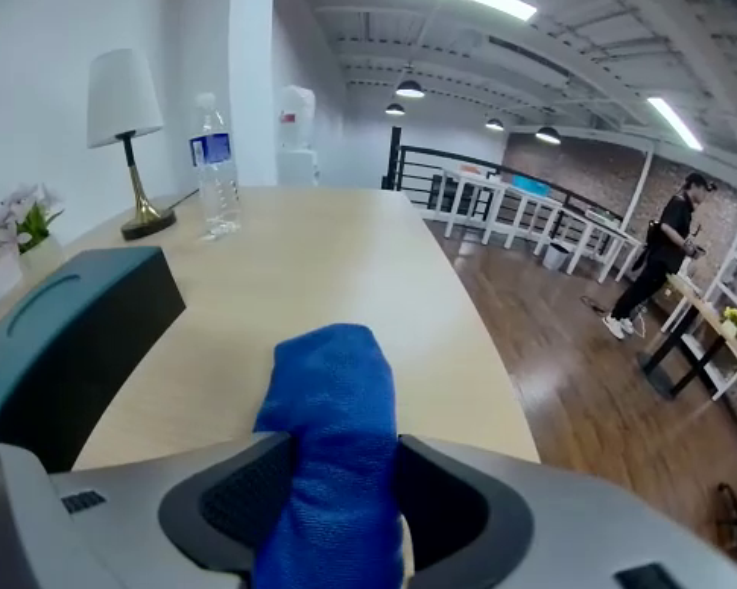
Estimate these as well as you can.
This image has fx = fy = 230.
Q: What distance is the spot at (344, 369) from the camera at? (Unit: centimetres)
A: 9.3 cm
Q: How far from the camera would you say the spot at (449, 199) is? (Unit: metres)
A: 3.188 m
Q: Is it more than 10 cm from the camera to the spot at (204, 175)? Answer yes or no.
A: yes
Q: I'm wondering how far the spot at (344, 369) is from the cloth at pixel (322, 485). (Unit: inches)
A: 2.0 in
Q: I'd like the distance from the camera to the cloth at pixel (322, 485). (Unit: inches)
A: 2.8 in
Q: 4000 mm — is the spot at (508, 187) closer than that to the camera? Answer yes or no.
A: yes
